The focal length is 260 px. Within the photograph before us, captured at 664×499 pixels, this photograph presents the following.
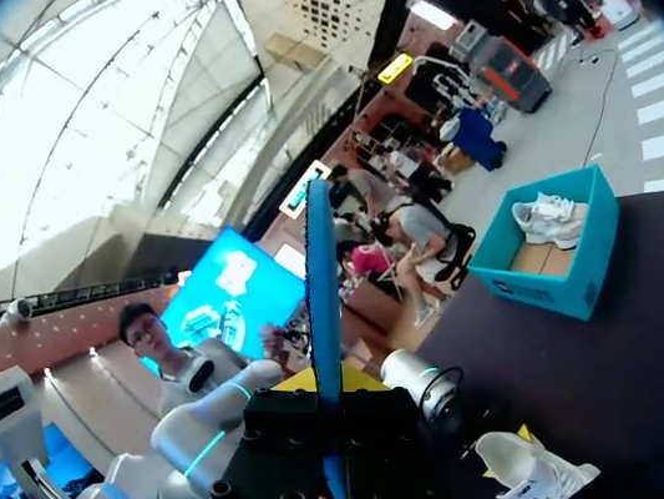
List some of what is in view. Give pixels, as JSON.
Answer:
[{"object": "insole", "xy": [319, 285]}]

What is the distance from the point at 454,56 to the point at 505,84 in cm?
90.5

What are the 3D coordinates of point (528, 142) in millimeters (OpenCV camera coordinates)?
(2413, -1367, 2373)

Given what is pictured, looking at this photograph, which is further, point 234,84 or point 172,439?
point 234,84

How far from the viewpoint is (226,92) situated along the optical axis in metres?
4.476

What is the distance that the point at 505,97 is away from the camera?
275.5 cm

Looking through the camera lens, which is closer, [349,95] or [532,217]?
[532,217]

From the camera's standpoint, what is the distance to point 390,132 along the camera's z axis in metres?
6.340

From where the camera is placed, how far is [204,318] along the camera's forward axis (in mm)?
1365

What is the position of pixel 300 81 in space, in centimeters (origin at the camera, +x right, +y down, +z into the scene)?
(-74.5, -406.5, 539.0)

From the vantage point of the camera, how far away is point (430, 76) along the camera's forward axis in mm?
4402

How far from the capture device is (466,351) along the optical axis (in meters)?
0.639

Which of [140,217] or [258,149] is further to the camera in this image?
[258,149]

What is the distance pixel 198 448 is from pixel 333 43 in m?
6.710

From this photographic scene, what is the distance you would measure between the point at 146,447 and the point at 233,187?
5.731 meters

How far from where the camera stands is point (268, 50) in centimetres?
448.2

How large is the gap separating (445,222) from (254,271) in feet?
4.628

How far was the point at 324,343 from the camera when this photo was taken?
8.2cm
